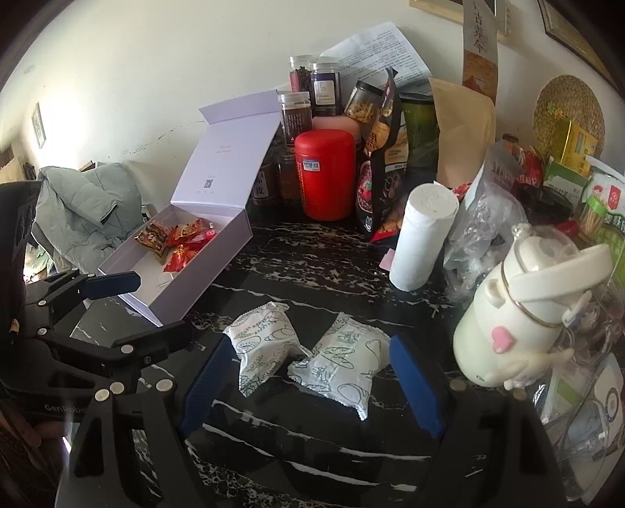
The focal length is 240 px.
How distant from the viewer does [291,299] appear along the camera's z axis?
314mm

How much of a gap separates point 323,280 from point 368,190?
0.150 m

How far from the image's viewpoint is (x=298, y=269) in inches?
13.94

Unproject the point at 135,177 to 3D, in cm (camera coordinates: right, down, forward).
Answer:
(-77.0, -41.1, 79.0)

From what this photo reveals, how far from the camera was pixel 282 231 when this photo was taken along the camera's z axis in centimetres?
43.0

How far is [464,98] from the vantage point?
24.5cm

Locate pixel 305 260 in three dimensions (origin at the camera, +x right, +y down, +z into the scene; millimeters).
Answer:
(-8, -15, 366)

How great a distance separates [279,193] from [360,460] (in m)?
0.487

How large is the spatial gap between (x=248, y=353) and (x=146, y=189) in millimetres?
1001

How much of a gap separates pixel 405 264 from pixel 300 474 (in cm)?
25.4

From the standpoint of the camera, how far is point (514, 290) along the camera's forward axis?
130mm

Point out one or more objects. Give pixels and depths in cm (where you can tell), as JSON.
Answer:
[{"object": "grey jacket", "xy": [82, 203]}, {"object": "cream bottle", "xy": [520, 309]}, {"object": "open lilac box", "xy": [195, 274], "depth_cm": 31.5}, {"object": "red canister", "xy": [326, 174], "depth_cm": 36.6}, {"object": "paper roll", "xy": [424, 235], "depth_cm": 22.1}]

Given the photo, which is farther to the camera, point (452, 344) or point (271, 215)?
point (271, 215)

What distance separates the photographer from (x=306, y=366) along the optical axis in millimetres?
206

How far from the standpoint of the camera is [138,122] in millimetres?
596

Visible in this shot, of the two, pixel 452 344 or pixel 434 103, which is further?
pixel 434 103

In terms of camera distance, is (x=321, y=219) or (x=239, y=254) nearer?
(x=239, y=254)

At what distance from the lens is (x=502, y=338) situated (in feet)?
0.449
